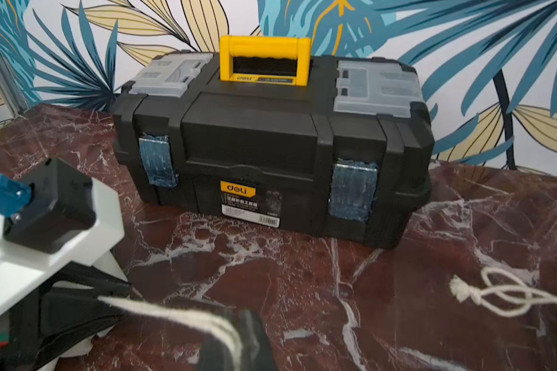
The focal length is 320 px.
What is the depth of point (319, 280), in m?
0.407
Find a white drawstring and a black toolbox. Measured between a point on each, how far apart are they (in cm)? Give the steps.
White drawstring: pixel (517, 294), depth ≈ 37.3 cm
Black toolbox: pixel (309, 158), depth ≈ 37.4 cm
Difference across the image ≈ 28.7 cm
Depth difference = 37.4 - 37.3 = 0.1 cm
Distance = √(difference across the image² + depth difference²) = √(28.7² + 0.1²) = 28.7 cm
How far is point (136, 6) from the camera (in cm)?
60.6
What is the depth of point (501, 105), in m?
0.503
